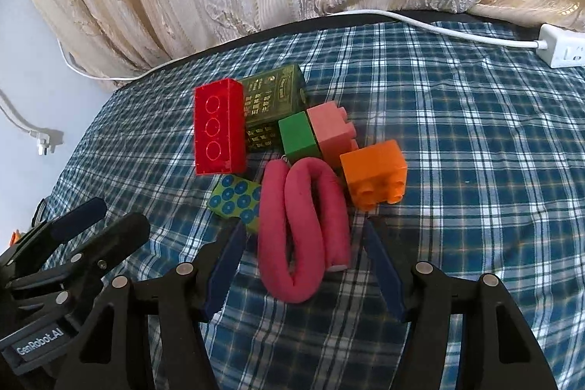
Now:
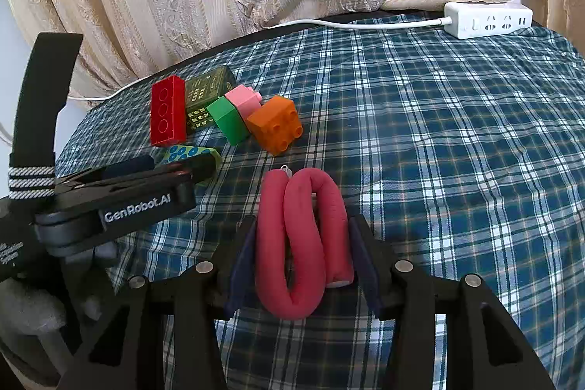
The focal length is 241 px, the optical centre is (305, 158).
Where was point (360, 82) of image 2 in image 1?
[469, 114]
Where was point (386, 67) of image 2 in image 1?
[492, 96]
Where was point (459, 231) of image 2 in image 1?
[552, 319]
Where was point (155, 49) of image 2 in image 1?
[192, 28]
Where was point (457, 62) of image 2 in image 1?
[557, 103]
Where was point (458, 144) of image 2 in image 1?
[565, 219]
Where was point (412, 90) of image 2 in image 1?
[525, 137]
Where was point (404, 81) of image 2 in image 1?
[515, 122]
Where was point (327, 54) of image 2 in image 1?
[419, 63]
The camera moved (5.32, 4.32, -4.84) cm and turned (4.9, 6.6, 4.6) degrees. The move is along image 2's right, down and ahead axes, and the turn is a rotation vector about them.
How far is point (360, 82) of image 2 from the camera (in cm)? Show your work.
Match in image 1: (469, 114)
Lens distortion: too large to triangulate
Estimated depth ≈ 21.6 cm
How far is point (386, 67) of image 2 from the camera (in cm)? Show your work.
Match in image 1: (492, 96)
Lens distortion: too large to triangulate
Estimated depth ≈ 22.2 cm
